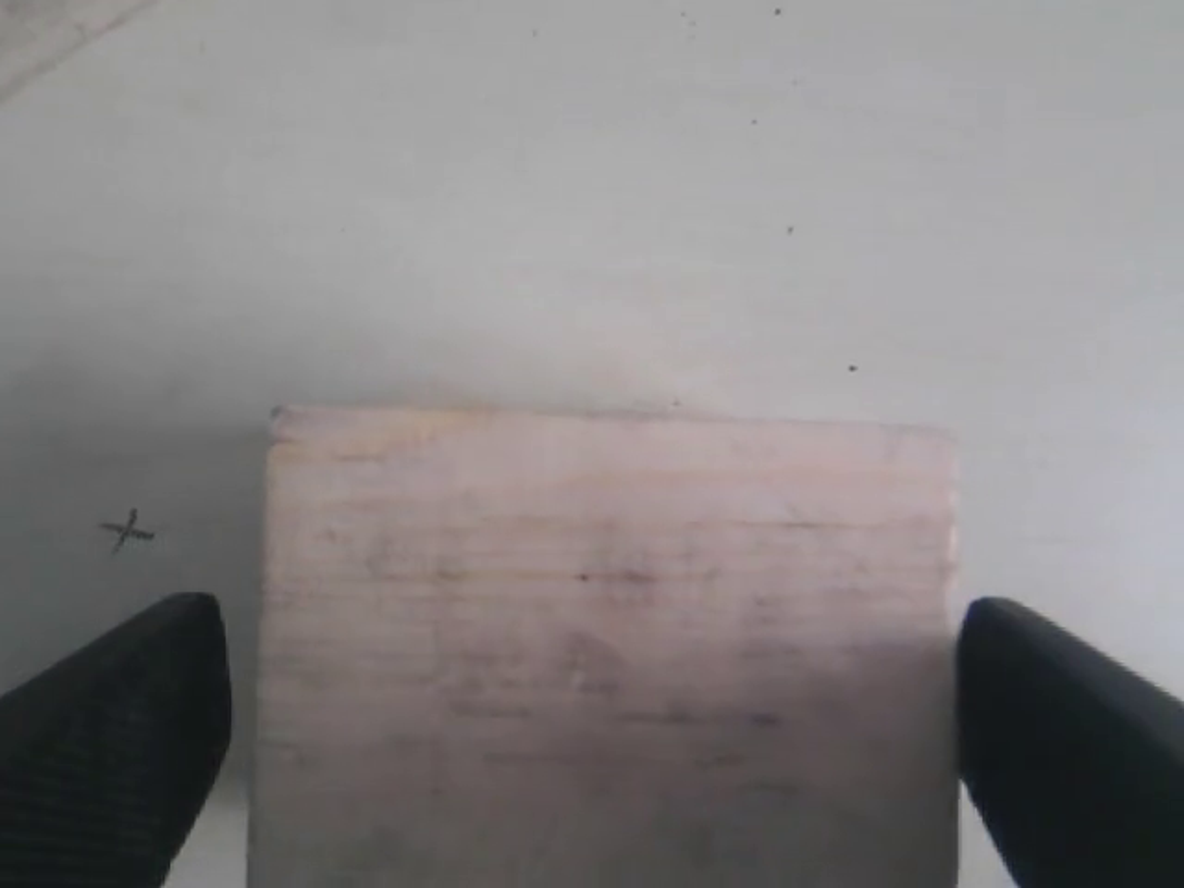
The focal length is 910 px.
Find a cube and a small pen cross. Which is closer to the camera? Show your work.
Cube: at (611, 631), depth: about 10.5 cm
Small pen cross: at (128, 533), depth: about 17.7 cm
Comparison: 10.5 < 17.7
Closer: cube
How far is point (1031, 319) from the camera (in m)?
0.20
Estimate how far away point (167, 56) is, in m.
0.18
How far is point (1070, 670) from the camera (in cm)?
9.7
